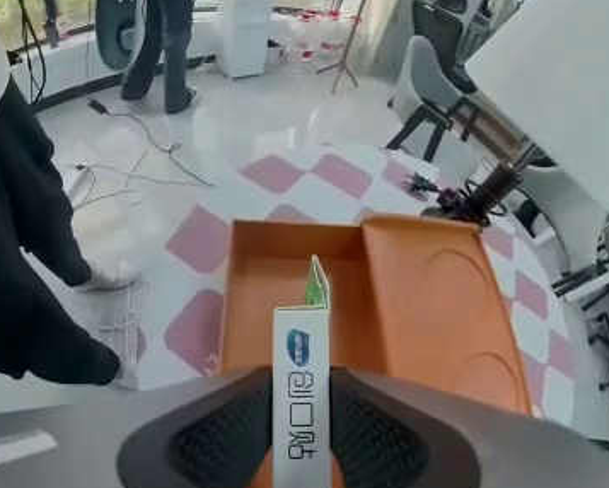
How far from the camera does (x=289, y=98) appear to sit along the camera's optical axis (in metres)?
1.812

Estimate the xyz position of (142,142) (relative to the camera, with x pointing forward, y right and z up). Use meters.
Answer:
(1.308, -0.945, 0.594)

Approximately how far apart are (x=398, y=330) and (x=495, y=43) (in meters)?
0.289

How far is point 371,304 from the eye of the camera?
0.705 ft

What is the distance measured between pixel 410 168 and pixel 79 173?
60.78 inches

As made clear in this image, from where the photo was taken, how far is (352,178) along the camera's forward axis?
374mm

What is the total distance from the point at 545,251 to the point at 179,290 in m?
2.375

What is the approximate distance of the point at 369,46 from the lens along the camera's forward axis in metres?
2.197

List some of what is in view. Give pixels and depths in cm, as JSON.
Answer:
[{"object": "orange box", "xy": [270, 267], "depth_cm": 26.6}, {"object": "thin packet", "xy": [302, 330], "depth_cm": 10.2}]

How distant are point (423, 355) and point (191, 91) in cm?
195.8

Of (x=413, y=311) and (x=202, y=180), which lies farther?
(x=202, y=180)

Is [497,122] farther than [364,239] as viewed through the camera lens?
Yes

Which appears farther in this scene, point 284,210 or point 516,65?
point 284,210

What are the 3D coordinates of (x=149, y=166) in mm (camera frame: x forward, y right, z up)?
(1223, -824, 414)

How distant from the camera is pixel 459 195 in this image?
0.315 m

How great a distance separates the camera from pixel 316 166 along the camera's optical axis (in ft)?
1.222

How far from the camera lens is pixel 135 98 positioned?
1516 mm

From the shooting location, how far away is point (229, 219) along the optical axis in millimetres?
294
